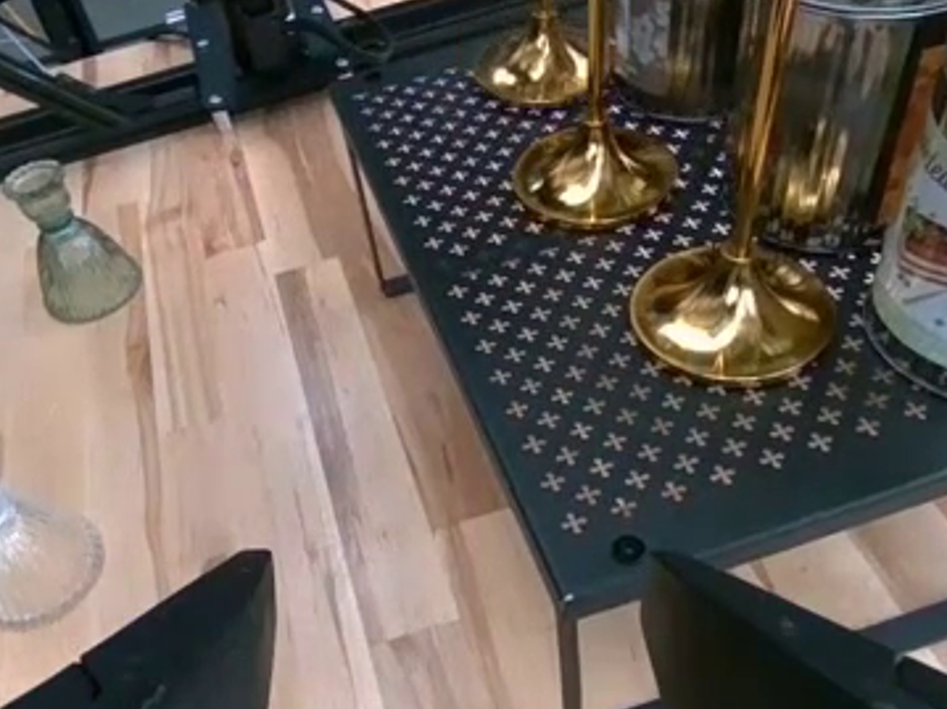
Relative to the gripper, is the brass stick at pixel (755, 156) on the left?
No.
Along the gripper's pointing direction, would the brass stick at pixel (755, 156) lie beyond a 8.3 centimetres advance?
Yes.
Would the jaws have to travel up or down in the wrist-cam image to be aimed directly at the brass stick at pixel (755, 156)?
Up.
